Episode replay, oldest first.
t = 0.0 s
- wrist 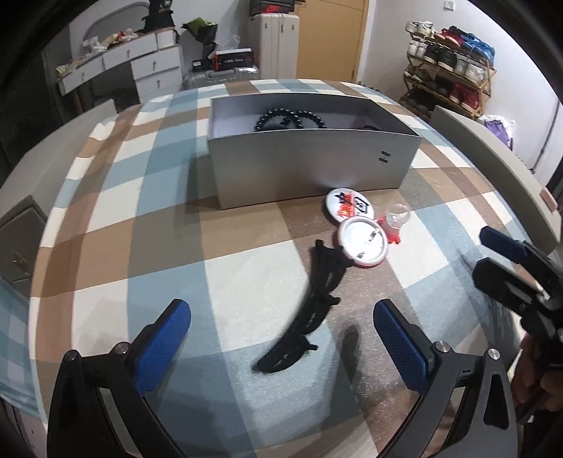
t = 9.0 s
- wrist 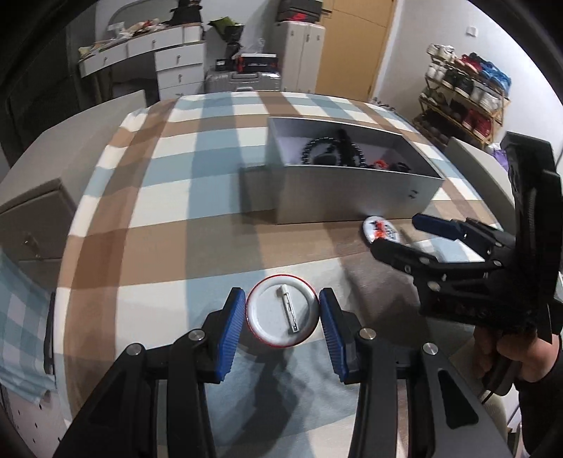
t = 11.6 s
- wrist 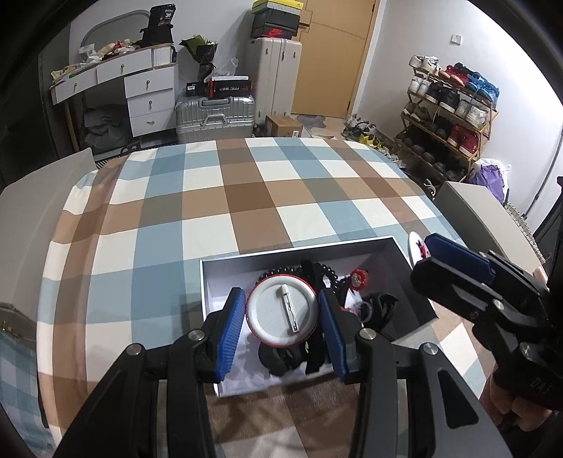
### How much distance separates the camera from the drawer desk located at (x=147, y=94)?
Approx. 94.8 cm.

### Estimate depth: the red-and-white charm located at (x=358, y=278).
Approx. 21.9 cm.

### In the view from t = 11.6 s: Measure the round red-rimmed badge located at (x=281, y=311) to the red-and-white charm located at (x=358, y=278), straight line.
Approx. 13.2 cm.

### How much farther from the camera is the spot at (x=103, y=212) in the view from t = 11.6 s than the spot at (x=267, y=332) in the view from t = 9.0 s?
13.2 cm.

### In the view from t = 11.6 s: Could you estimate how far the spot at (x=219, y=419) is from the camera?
Approx. 12.6 cm.

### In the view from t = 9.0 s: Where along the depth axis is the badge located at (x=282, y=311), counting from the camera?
Approx. 11.6 cm.

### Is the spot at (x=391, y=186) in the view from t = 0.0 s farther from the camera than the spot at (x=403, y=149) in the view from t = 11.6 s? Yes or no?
No.

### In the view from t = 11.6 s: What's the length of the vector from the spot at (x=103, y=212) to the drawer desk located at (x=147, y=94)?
Approx. 127.8 cm.

